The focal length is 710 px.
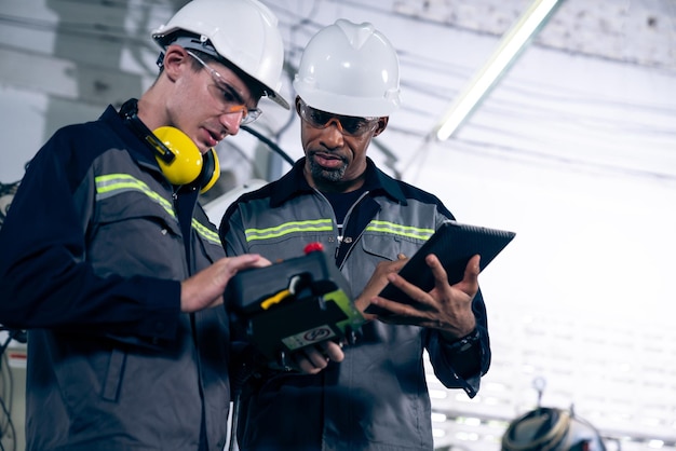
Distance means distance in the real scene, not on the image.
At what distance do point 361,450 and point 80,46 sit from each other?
2.44 metres

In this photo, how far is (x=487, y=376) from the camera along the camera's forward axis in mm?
3326

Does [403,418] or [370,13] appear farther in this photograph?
[370,13]

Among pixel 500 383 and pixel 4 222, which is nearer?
pixel 4 222

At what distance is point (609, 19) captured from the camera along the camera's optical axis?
419 centimetres

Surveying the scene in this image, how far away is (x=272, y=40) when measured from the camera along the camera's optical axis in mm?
1801

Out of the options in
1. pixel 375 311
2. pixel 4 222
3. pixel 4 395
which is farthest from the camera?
pixel 4 395

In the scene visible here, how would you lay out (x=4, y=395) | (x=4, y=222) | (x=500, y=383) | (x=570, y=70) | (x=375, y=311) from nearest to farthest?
(x=4, y=222), (x=375, y=311), (x=4, y=395), (x=500, y=383), (x=570, y=70)

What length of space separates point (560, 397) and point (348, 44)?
2.08 meters

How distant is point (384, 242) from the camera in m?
1.94

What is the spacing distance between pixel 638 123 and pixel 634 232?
2.34 feet

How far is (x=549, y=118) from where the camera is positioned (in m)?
3.95

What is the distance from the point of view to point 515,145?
3873 mm

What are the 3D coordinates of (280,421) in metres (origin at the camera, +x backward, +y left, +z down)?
(-1.76, 0.14, 0.49)

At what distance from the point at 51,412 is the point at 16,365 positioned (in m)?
1.78

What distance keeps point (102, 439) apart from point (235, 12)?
108 centimetres

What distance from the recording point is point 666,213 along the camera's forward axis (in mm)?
3916

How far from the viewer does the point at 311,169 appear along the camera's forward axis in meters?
2.07

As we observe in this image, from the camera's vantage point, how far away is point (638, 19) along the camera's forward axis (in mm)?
4250

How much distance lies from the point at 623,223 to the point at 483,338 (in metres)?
2.30

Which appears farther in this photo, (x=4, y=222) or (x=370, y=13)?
(x=370, y=13)

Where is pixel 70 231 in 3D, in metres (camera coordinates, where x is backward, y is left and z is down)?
(-1.23, 0.47, 0.01)

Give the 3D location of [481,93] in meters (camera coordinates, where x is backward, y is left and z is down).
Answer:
(-3.14, -0.64, -0.59)
